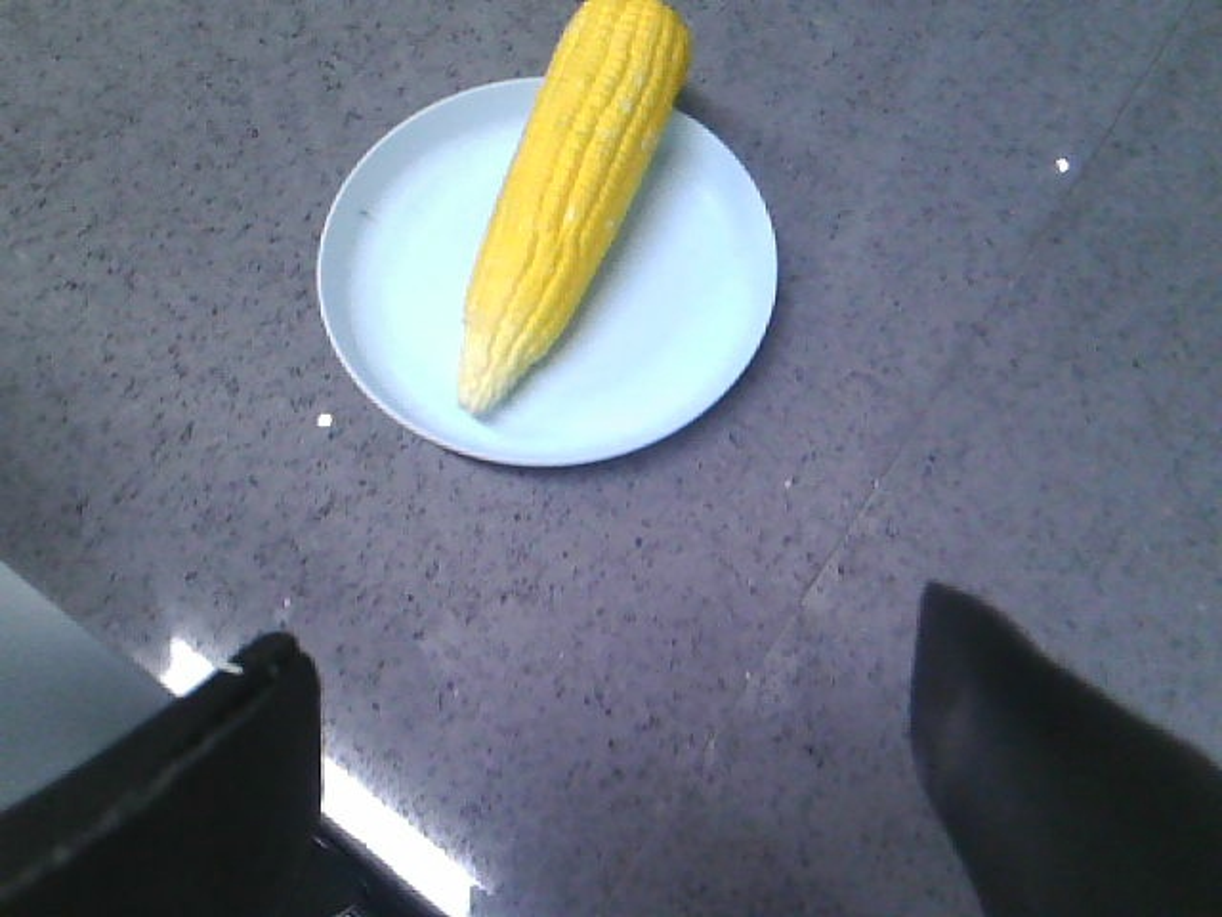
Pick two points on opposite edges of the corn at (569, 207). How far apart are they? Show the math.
True size ≈ 4.7 cm
Opposite edges: (504, 181), (617, 227)
Size in the image = √((617 - 504)² + (227 - 181)²) = 122 px
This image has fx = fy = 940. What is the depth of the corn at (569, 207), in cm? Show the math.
Distance = focal length × true size / size in the image = 940 × 4.7 / 122 = 36.2 cm
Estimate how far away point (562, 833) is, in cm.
31.5
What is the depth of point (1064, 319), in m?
0.394
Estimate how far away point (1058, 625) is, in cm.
34.4
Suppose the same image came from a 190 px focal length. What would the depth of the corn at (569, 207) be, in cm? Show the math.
Distance = focal length × true size / size in the image = 190 × 4.7 / 122 = 7.3 cm
